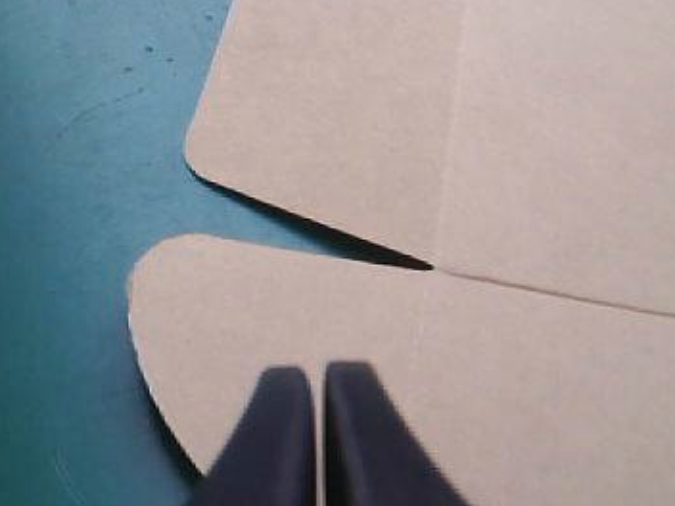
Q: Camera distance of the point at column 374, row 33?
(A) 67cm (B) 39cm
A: B
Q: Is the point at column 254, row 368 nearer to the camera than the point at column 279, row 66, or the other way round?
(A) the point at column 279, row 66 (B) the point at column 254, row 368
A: B
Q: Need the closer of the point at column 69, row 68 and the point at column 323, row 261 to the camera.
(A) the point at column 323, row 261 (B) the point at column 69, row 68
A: A
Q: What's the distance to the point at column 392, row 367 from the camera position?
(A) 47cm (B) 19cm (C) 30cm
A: C
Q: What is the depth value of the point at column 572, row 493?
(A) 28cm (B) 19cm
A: A
